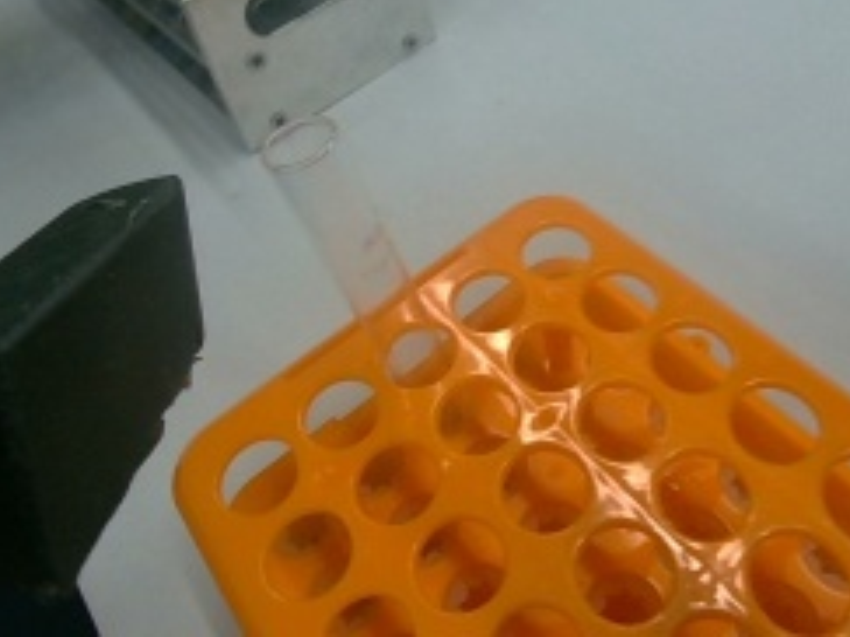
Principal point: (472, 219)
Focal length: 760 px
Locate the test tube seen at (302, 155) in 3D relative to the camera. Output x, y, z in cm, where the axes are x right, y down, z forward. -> (-3.0, -1.1, 13.4)
